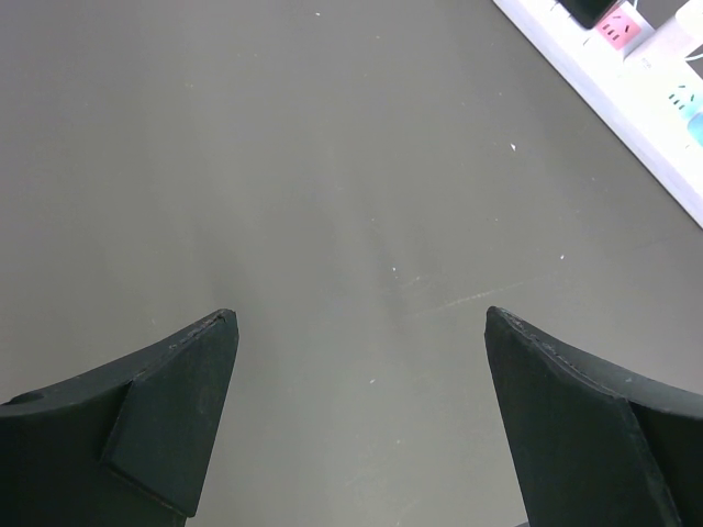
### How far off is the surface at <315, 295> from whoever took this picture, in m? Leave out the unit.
0.353

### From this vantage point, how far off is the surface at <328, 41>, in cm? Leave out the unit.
38.4

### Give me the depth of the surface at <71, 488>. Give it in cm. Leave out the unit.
6.8

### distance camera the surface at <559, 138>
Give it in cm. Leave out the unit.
38.8

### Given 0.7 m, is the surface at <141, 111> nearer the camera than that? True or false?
True.

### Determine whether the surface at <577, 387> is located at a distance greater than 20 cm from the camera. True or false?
False.

